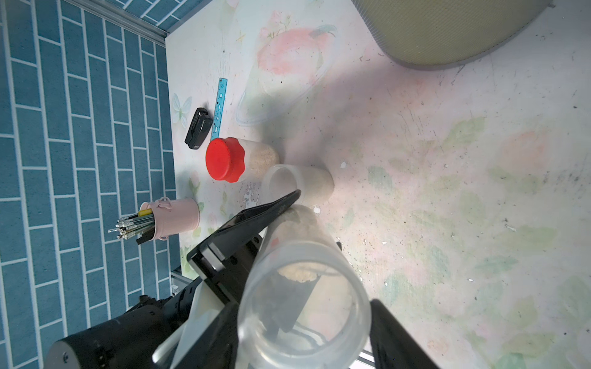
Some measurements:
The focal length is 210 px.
How far should the end effector advance along its axis to be level with the red cap near x=226, y=160, in inches? Reply in plain English.
Measured along the approach axis, the fingertips are short of the red cap near x=226, y=160 by 10.0 in.
How far across, left or right, is the red cap near x=226, y=160 from the jaws, in inches? Reply in plain English.
To line the gripper up with the red cap near x=226, y=160, it needs to move 4.7 in to the left.
